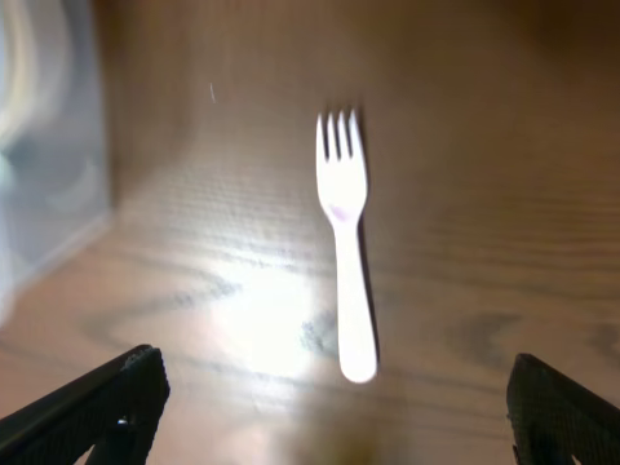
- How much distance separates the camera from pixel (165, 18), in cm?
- 20.3 cm
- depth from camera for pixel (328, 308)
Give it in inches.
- 9.8 in
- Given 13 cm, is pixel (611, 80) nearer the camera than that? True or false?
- false
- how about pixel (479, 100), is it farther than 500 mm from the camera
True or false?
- false
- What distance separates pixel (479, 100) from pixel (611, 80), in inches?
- 2.4 in
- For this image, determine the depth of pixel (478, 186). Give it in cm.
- 21.5 cm
